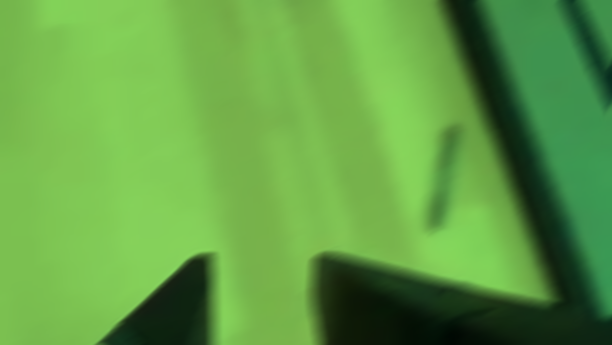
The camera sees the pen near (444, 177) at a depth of 43.3 cm.
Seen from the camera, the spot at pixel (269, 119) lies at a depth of 39.8 cm.
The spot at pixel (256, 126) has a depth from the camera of 39.3 cm.
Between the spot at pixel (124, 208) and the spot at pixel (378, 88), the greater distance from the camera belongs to the spot at pixel (378, 88).
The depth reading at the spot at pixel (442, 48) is 47.2 cm.
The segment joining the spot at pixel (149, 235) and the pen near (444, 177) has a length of 23.0 cm.
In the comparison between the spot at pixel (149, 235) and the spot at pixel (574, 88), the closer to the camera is the spot at pixel (149, 235).
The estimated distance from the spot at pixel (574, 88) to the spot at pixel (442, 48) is 153.0 cm.
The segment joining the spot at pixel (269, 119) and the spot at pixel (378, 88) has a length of 9.6 cm.
